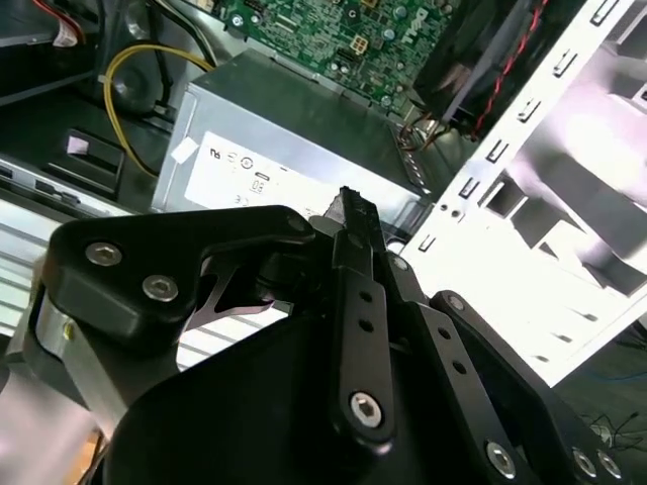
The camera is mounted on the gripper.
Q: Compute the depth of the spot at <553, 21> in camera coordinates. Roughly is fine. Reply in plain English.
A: 0.17 m or so.
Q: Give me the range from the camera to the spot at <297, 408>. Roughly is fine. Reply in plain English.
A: Maybe 0.07 m.
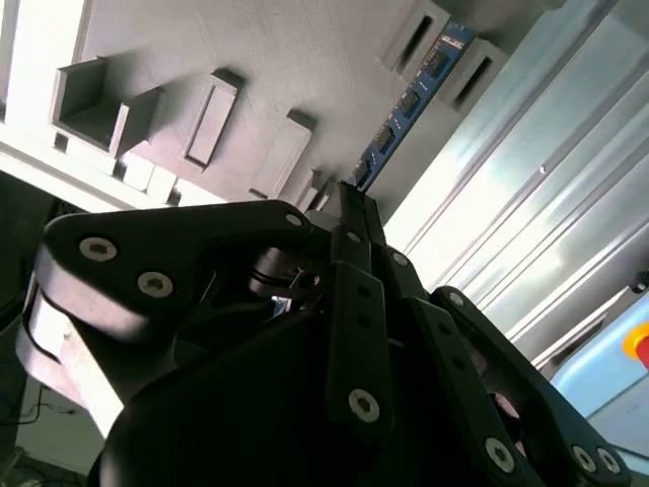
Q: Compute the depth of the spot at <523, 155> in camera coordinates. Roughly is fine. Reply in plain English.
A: 0.25 m or so.
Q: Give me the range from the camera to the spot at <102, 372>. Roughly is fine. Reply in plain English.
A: Maybe 0.07 m.
